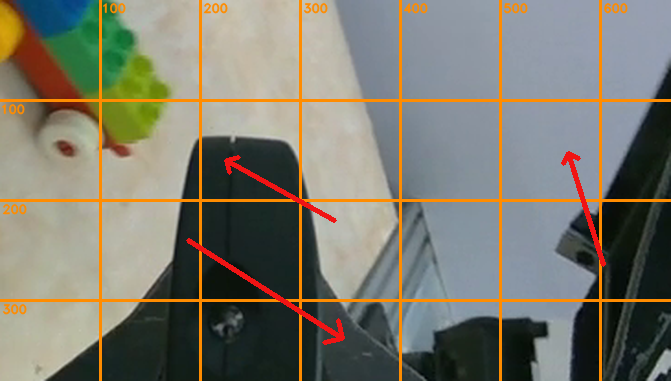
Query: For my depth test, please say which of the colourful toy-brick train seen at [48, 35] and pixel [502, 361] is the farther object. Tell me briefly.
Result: Probably pixel [502, 361].
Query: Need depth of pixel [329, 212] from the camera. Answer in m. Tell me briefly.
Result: About 0.675 m from the camera.
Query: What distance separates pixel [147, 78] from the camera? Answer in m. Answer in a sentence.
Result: I'd say 0.366 m.
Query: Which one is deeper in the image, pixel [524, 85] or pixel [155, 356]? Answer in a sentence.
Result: Pixel [524, 85] is further away.
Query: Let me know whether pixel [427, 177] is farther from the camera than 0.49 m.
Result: Yep
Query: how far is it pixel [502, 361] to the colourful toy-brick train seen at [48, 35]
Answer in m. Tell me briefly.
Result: Around 0.377 m, point to point.
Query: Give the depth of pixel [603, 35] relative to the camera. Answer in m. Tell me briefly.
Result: 0.783 m, roughly.
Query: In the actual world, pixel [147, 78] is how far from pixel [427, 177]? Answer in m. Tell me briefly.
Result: Close to 0.559 m.
